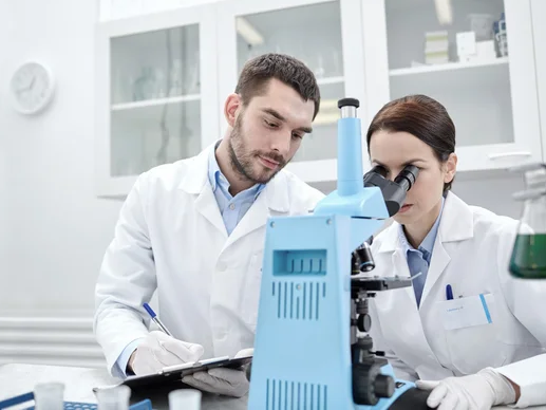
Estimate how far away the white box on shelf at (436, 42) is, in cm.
225.4
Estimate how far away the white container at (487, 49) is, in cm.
216.2
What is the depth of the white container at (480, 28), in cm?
218.8
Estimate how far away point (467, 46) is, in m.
2.205
